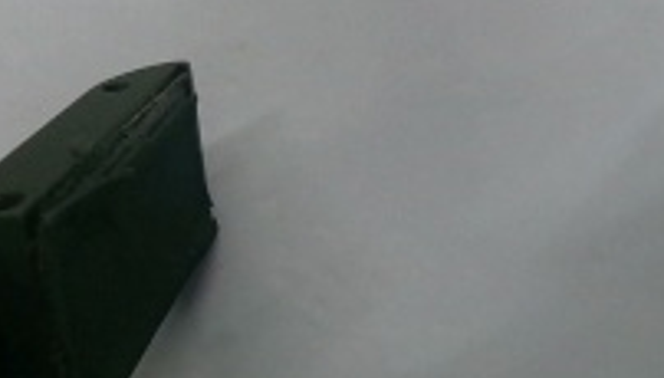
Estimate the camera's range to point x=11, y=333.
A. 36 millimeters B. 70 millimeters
B
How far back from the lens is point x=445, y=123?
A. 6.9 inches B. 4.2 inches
B
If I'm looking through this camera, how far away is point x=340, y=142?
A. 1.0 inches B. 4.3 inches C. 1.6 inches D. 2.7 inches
B
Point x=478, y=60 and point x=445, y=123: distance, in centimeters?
1.2 centimeters
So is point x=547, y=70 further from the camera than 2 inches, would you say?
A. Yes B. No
A
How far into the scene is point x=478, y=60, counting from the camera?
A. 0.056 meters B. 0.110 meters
B
